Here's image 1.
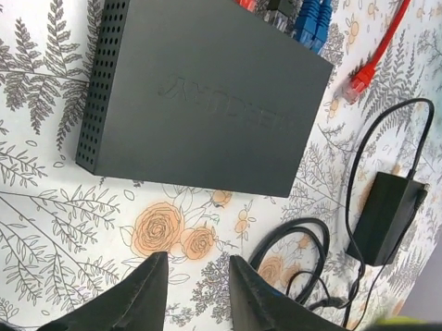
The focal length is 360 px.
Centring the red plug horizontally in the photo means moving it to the left.
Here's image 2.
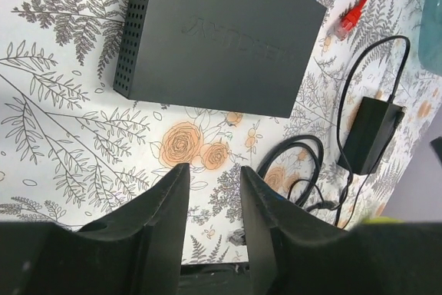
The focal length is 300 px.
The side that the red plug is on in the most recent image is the right.
